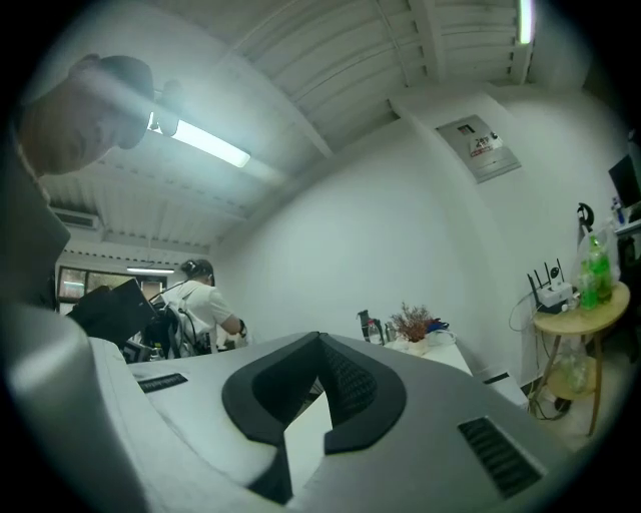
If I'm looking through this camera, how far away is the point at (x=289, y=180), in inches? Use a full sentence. The point at (x=289, y=180) has a depth from the camera of 86.6 inches.
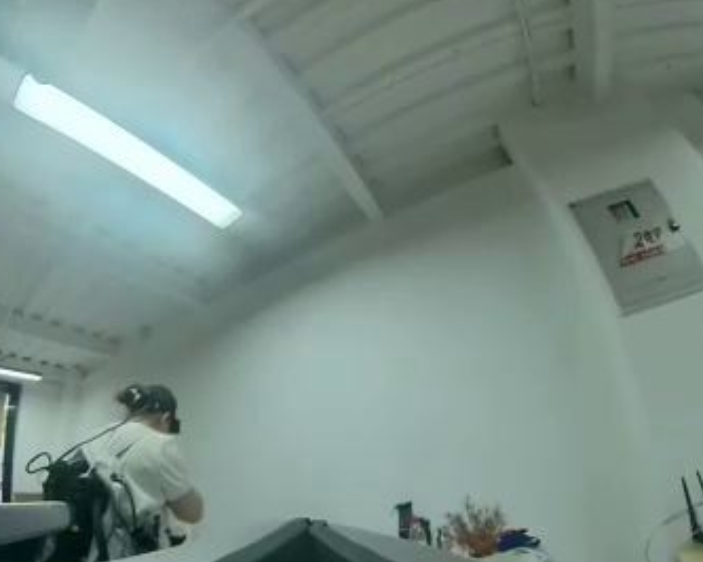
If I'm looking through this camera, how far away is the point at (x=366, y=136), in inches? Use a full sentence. The point at (x=366, y=136) has a depth from the camera of 84.3 inches.
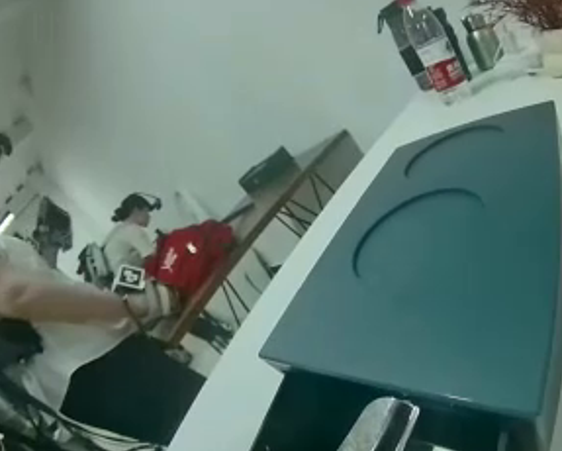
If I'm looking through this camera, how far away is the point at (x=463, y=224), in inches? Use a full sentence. The point at (x=463, y=224) has a depth from the camera of 5.7 inches.
